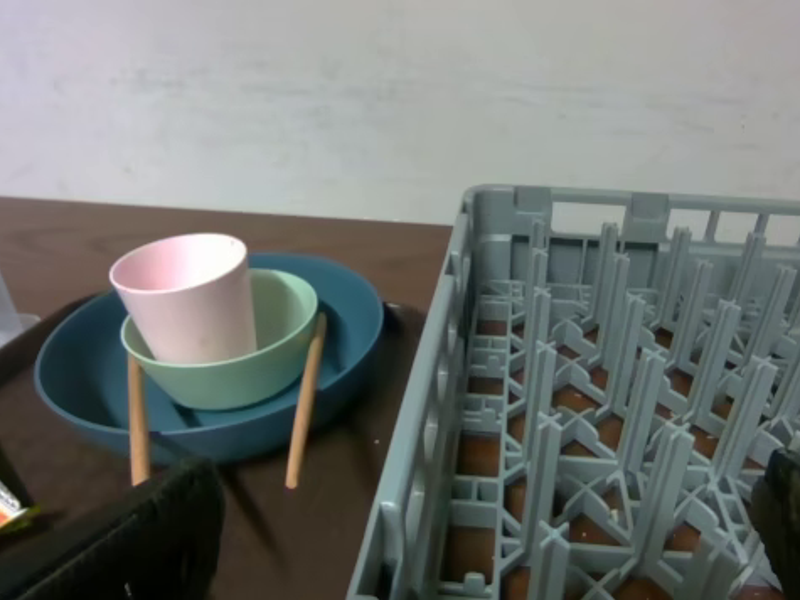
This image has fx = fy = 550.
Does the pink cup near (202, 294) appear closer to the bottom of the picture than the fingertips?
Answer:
no
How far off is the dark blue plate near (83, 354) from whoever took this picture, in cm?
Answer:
around 34.1cm
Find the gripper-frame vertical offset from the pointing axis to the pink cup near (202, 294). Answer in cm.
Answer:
down 5.1cm
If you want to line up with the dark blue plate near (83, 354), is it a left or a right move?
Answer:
left
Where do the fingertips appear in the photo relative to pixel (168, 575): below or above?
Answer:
above
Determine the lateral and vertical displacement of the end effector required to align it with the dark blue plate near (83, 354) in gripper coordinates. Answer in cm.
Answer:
left 25.2cm and down 10.1cm
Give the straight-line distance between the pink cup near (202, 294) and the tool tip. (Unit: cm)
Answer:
around 26.1cm
